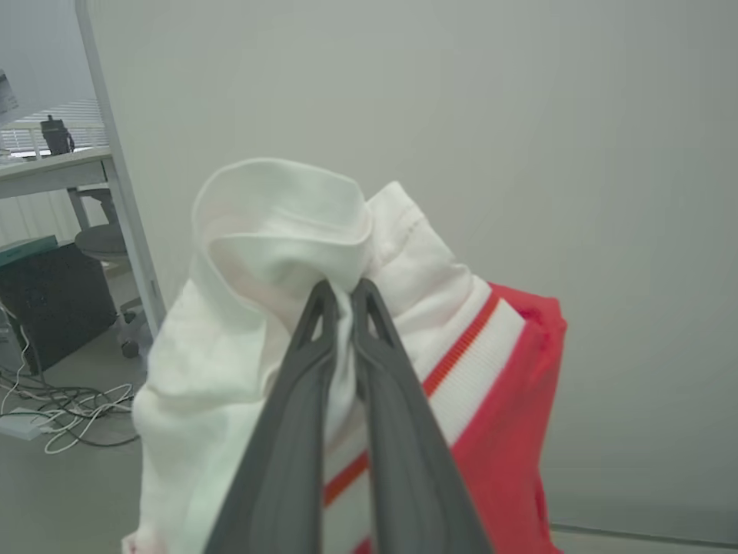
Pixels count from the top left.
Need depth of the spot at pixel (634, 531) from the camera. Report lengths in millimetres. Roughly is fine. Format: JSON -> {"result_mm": 567}
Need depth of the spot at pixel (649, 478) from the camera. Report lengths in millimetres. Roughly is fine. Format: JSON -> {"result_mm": 545}
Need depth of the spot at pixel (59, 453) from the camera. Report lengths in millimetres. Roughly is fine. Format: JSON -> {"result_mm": 1019}
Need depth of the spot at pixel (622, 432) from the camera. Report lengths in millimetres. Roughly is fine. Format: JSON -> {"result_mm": 534}
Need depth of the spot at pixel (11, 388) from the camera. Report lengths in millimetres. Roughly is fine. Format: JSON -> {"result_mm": 1345}
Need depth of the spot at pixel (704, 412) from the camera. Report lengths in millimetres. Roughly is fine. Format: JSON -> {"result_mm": 495}
